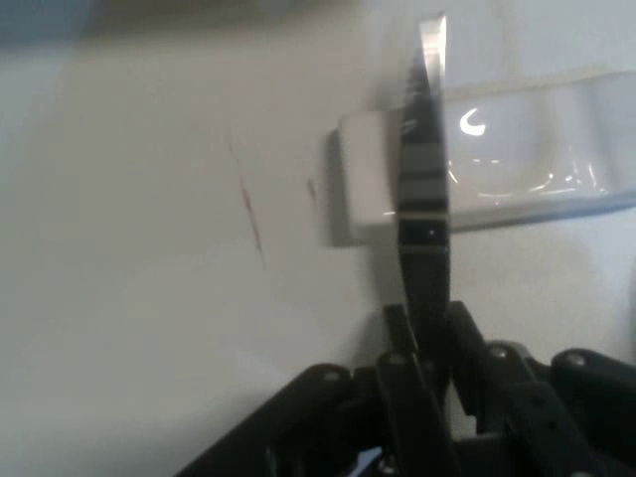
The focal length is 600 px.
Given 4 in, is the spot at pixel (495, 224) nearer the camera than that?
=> no
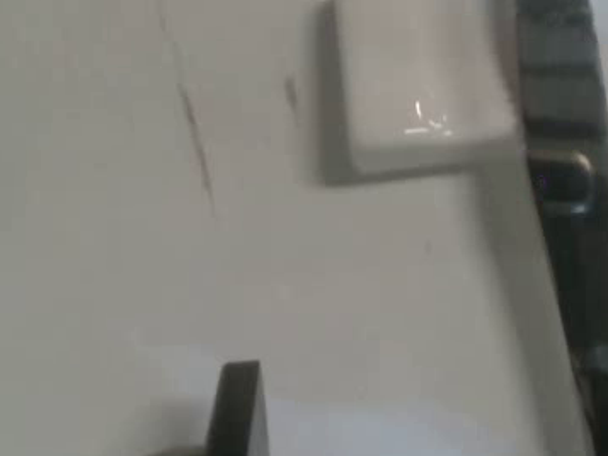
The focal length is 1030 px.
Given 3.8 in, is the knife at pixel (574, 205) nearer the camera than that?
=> no
